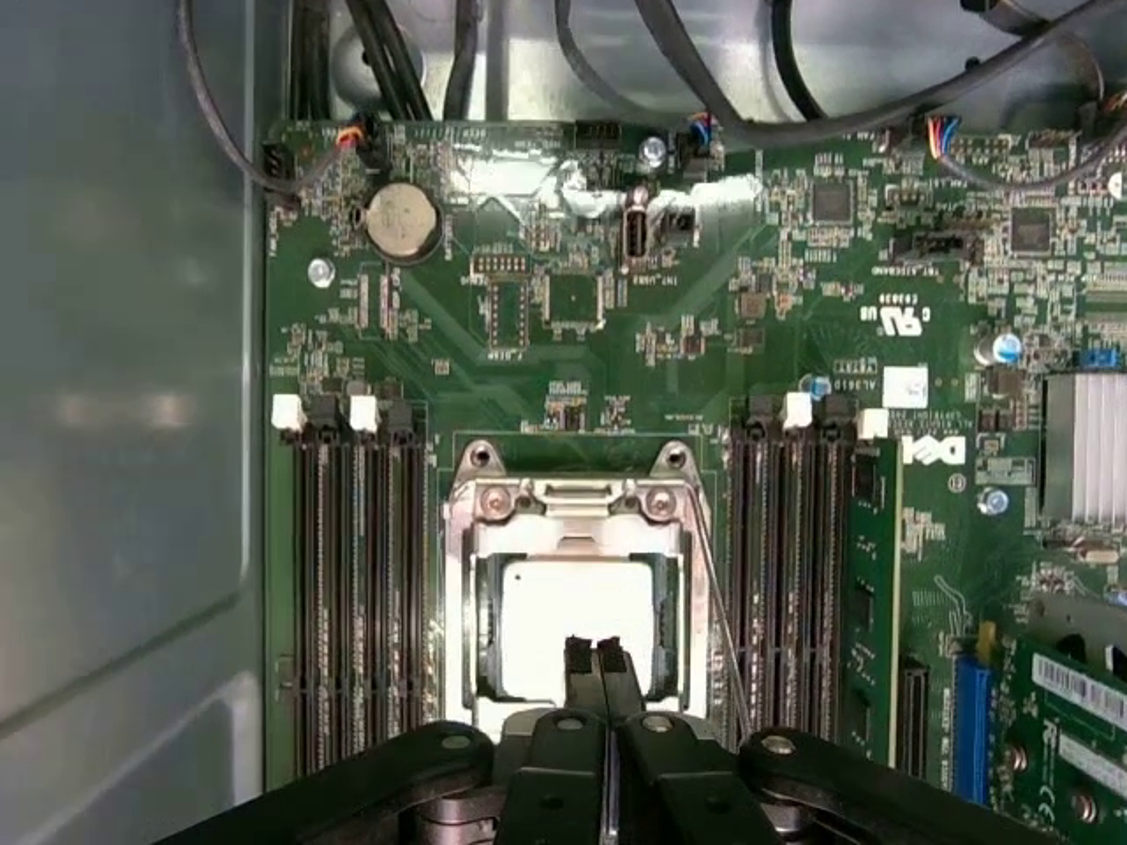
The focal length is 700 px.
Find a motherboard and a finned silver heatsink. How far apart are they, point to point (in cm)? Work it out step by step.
Motherboard: pixel (768, 418), depth: about 18.6 cm
Finned silver heatsink: pixel (1085, 404), depth: about 19.3 cm
Gap across the image: about 9.2 cm
Depth gap = 19.3 - 18.6 = 0.7 cm
Distance = sqrt(gap across the image^2 + depth gap^2) = sqrt(9.2^2 + 0.7^2) = 9.2 cm
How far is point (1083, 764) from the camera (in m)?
0.161
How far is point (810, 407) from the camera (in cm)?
18.7
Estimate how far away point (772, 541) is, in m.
0.202
